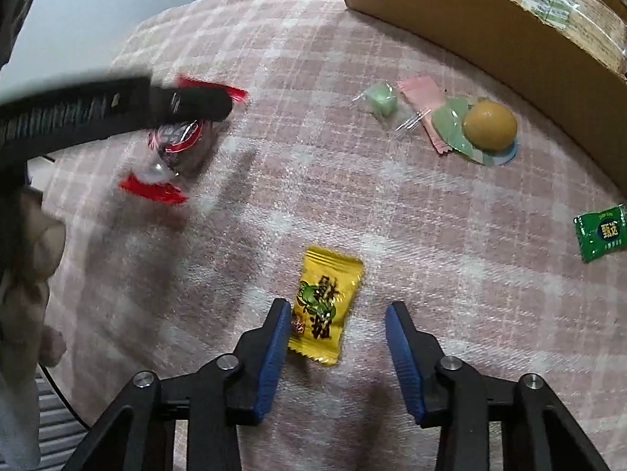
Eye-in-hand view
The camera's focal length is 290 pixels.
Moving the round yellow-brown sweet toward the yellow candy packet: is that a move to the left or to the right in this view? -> Left.
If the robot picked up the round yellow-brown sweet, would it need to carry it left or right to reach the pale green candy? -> Left.
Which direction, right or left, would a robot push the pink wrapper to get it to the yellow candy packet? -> Left.
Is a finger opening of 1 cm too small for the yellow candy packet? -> Yes.
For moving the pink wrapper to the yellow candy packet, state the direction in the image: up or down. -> Down.
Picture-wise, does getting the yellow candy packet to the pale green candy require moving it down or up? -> Up.
